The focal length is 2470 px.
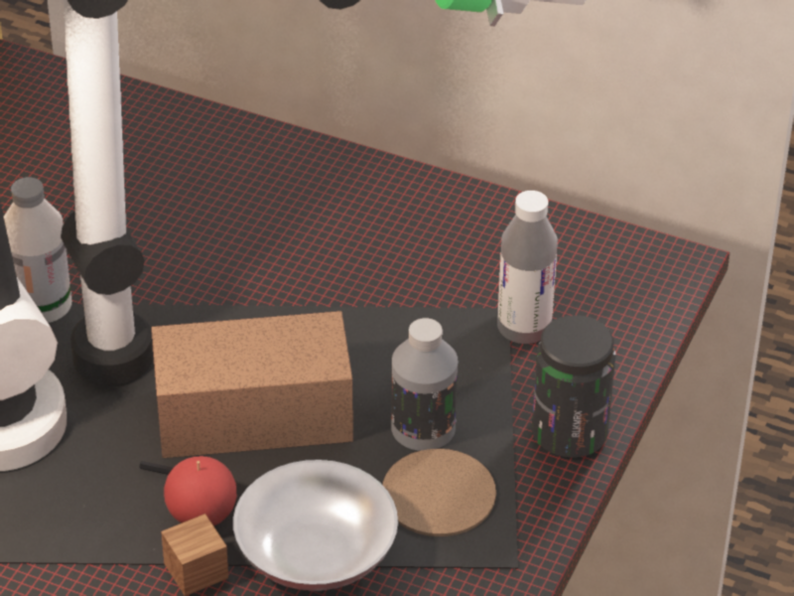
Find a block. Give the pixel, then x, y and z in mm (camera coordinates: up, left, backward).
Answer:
(195, 554), at (-224, 177, -2164)

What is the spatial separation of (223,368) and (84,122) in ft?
0.874

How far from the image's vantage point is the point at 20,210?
7.727 ft

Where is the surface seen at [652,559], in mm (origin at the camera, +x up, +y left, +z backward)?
(-328, -320, -3098)

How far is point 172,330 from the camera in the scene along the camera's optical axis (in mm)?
2308

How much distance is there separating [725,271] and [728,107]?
181mm

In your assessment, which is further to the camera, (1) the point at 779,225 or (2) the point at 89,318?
(1) the point at 779,225

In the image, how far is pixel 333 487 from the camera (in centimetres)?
225.2

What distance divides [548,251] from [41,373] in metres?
0.490

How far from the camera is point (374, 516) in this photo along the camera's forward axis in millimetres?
2230

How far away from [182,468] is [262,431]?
0.107 m

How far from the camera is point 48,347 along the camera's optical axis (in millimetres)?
2226

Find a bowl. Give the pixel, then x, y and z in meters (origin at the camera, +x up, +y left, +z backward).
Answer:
(316, 524), at (-0.206, 0.073, -2.242)

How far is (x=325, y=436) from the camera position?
2.312 metres

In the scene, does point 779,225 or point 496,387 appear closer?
point 496,387

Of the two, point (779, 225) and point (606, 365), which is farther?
point (779, 225)

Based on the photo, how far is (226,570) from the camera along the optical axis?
2.193 m

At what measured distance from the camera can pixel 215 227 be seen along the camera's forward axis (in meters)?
2.541

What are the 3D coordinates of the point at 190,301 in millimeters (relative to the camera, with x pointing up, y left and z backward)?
(-3, 206, -2462)
